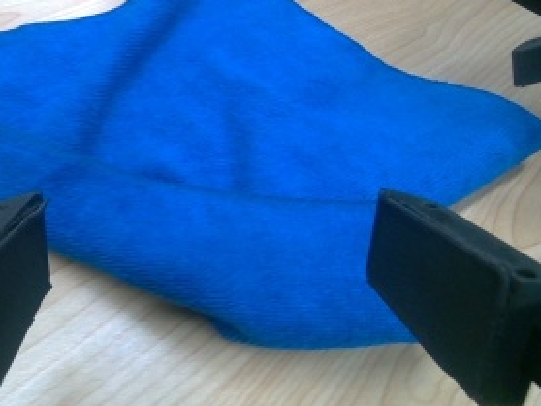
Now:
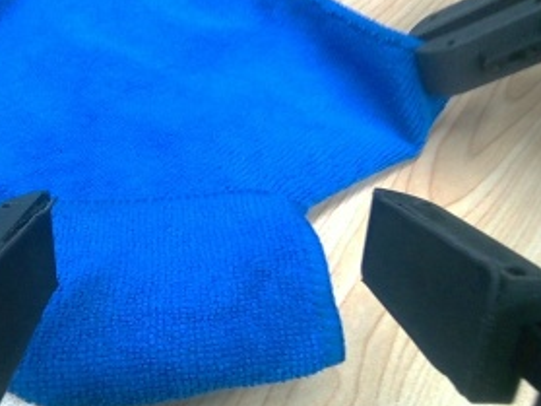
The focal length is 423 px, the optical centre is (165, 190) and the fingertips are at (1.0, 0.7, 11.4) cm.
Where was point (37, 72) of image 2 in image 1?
[192, 91]
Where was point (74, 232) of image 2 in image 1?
[252, 216]
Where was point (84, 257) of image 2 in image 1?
[265, 236]
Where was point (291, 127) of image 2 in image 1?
[405, 155]
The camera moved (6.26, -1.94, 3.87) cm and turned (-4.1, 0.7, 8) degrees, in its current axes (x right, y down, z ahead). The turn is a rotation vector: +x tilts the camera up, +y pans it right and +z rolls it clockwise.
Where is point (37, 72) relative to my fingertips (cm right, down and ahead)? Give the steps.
Match in image 1: (192, 91)
Lens distortion: small
Without the rotation = (192, 91) rotated by (4.1, -0.7, -8) degrees = (171, 56)
Shift in x = 171 - 37 = 134 px
Pixels from centre = 171 - 165 = 6 px
Depth = (focal length * move right - pixels from centre * move ahead) / shift = (423 * 6.26 - 6 * 3.87) / 134 = (2647.98 - 23.22) / 134 = 2624.76 / 134 = 19.6 cm
Right of the camera = (x - centre x) * depth / focal length = (37 - 165) * 19.6 / 423 = -5.9 cm
Down from the camera = (y - centre y) * depth / focal length = (72 - 190) * 19.6 / 423 = -5.5 cm
From the fingertips = (right, down, depth) - fingertips = (-5.9, -5.5, 19.6) - (1.0, 0.7, 11.4) = (-6.9, -6.2, 8.2) cm
Would the fingertips close on that exact spot? no
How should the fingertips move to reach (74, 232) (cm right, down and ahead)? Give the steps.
Match in image 1: (252, 216)
Lens distortion: small
Without the rotation = (252, 216) rotated by (4.1, -0.7, -8) degrees = (247, 174)
Shift in x = 247 - 74 = 173 px
Pixels from centre = 247 - 165 = 82 px
Depth = (focal length * move right - pixels from centre * move ahead) / shift = (423 * 6.26 - 82 * 3.87) / 173 = (2647.98 - 317.34) / 173 = 2330.64 / 173 = 13.5 cm
Right of the camera = (x - centre x) * depth / focal length = (74 - 165) * 13.5 / 423 = -2.9 cm
Down from the camera = (y - centre y) * depth / focal length = (232 - 190) * 13.5 / 423 = 1.3 cm
From the fingertips = (right, down, depth) - fingertips = (-2.9, 1.3, 13.5) - (1.0, 0.7, 11.4) = (-3.9, 0.6, 2.1) cm
Would the fingertips close on that exact spot? no
